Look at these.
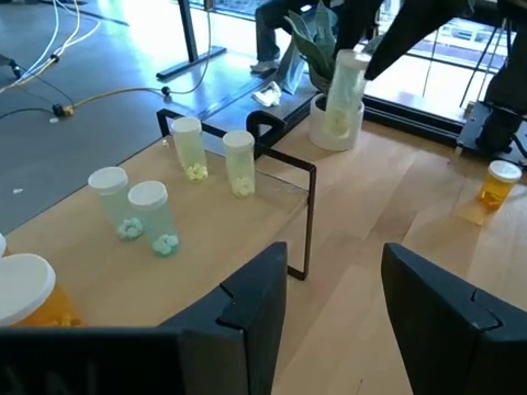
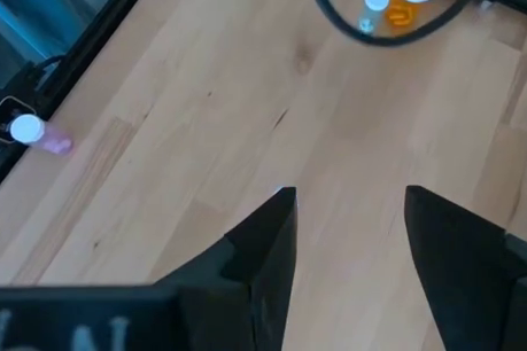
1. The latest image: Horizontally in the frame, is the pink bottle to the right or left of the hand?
left
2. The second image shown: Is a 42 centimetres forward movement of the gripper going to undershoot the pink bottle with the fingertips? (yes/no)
no
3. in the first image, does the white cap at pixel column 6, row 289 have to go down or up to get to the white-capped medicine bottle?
up
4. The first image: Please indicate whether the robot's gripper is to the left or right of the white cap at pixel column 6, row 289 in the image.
right
